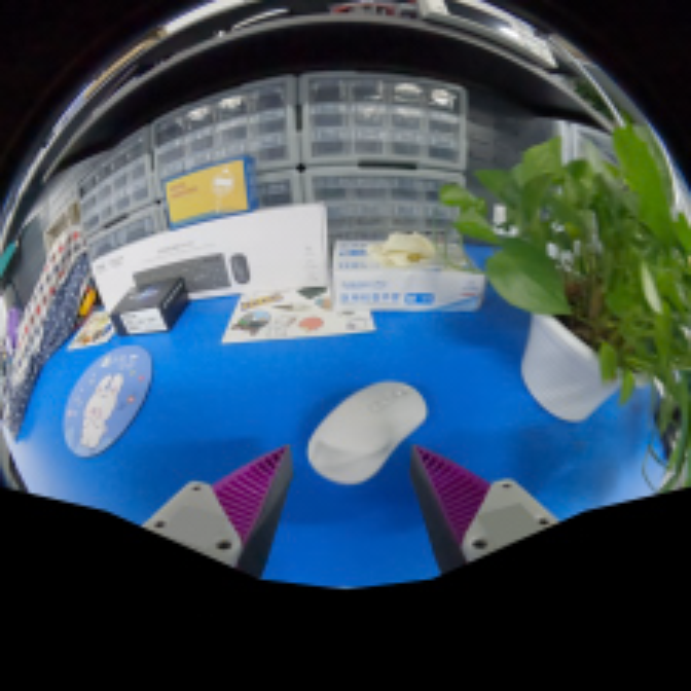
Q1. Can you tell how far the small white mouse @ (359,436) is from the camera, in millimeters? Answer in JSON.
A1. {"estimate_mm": 199}

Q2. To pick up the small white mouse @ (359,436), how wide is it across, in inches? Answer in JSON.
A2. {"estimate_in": 2.3}

